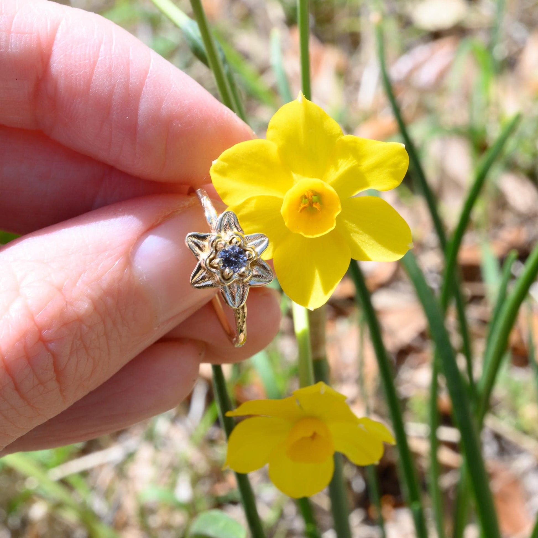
Lengthwise, the gold ring comes in at around 0.021 m.
